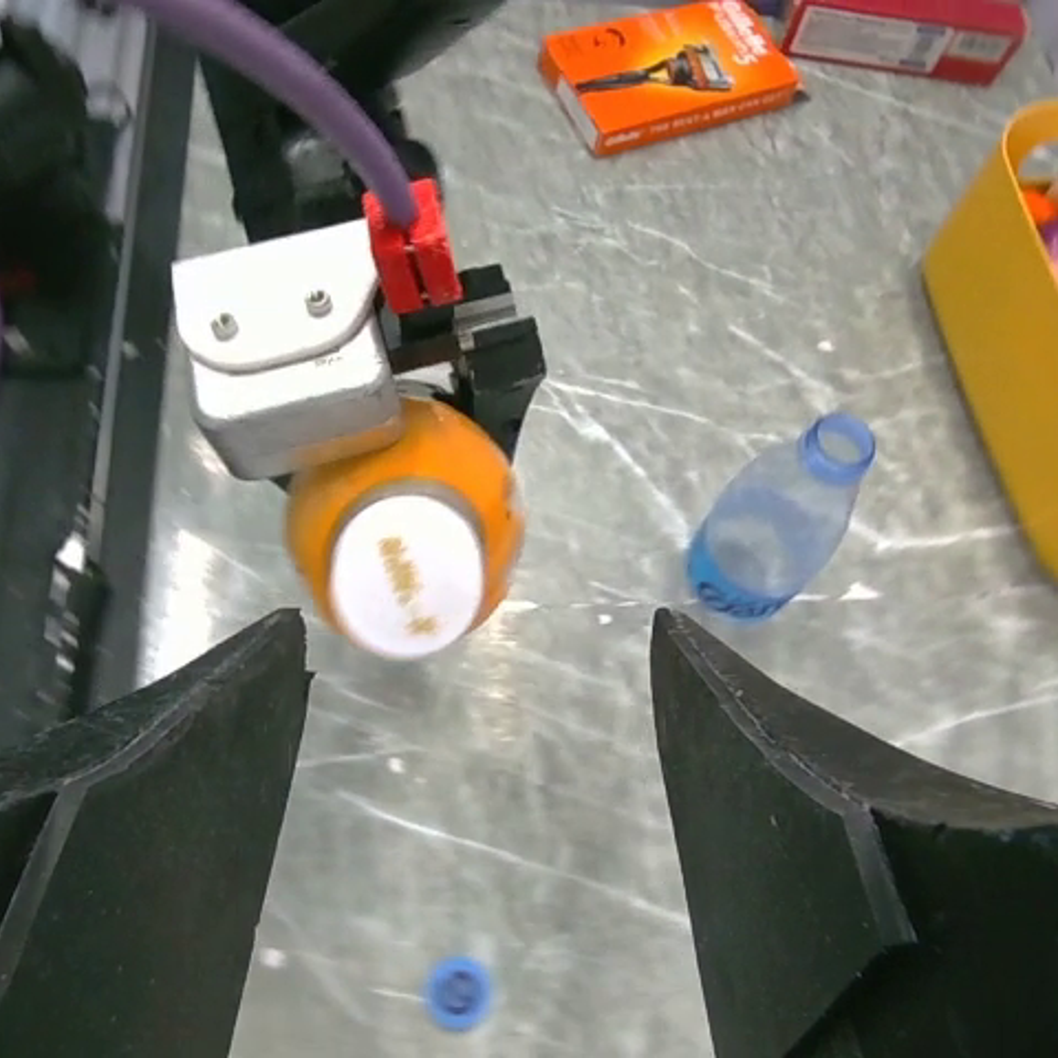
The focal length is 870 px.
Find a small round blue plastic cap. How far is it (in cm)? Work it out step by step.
Position in the image: (457, 986)
Edge pixels: (426, 994), (490, 994)
Size in pixels = 490 - 426 = 64 px
Physical size ≈ 3.1 cm
Distance from the camera = focal length × physical size / size in pixels = 870 × 3.1 / 64 = 42.1 cm
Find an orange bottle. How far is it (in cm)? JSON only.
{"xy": [404, 534], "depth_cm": 16.8}
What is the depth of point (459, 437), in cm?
20.6
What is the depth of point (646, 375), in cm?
56.7
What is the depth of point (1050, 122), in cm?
55.2
